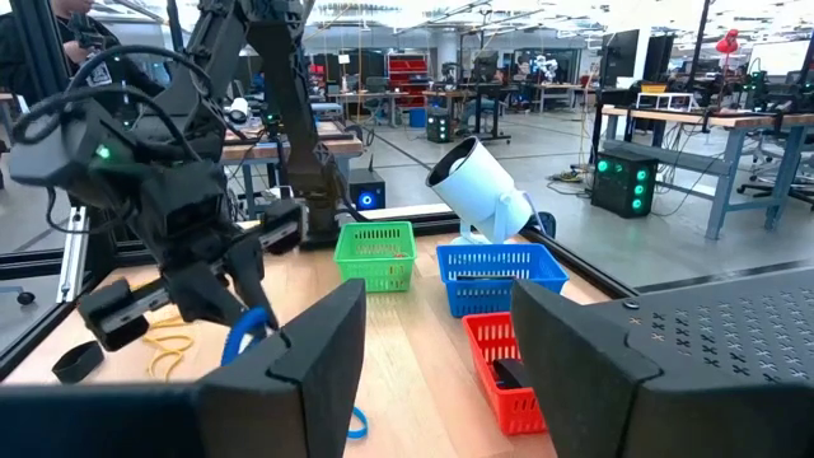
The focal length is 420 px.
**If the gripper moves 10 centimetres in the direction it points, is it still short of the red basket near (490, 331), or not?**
yes

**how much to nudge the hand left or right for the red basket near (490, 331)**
Estimate: 8 centimetres to the right.

